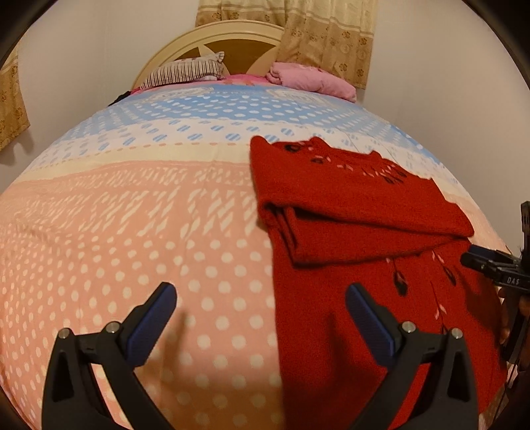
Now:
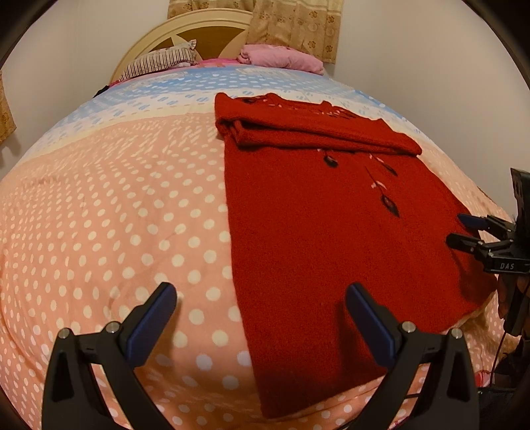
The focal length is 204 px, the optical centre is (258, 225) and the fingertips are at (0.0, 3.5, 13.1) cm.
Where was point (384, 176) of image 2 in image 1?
[445, 291]
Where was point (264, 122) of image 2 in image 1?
[324, 210]
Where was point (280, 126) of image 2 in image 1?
[343, 216]
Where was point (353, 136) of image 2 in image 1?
[419, 226]
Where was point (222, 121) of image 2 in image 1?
[267, 205]
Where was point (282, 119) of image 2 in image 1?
[342, 200]
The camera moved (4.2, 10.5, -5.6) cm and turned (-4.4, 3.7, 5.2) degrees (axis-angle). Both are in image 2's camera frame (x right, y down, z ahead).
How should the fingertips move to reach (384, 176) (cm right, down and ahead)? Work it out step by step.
Match in image 1: (445, 291)
Lens distortion: too large to triangulate
Depth by eye ≈ 21.7 cm
Right of the camera ≈ 15.9 cm
Down from the camera ≈ -6.3 cm
From the fingertips = (right, down, depth) - fingertips = (15.9, -6.3, 21.7) - (0.0, 3.5, 13.1) = (15.9, -9.8, 8.6) cm
If I closed now, would that point be between the fingertips? no
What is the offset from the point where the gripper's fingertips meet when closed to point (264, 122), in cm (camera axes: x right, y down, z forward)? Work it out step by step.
Match in image 1: (324, 210)
Lens distortion: too large to triangulate
Depth by eye ≈ 24.7 cm
Right of the camera ≈ 0.8 cm
Down from the camera ≈ -13.8 cm
From the fingertips = (right, down, depth) - fingertips = (0.8, -13.8, 24.7) - (0.0, 3.5, 13.1) = (0.8, -17.3, 11.6) cm
If I closed now, would that point be between the fingertips? no
